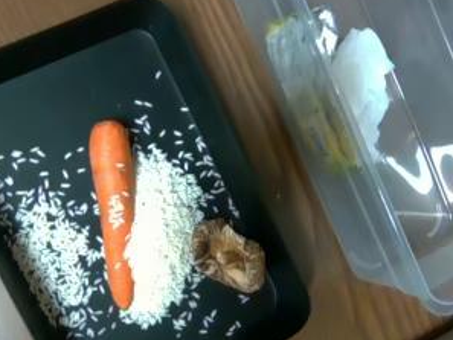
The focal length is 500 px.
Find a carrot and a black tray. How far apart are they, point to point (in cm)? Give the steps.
Carrot: pixel (110, 151), depth ≈ 35.3 cm
Black tray: pixel (22, 99), depth ≈ 36.3 cm
Difference in the image plane ≈ 7.8 cm
Depth difference = 36.3 − 35.3 = 1.0 cm
Total distance = √(difference in the image plane² + depth difference²) = √(7.8² + 1.0²) = 7.9 cm
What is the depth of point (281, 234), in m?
0.410
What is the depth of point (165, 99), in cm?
39.0
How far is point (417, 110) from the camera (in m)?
0.438
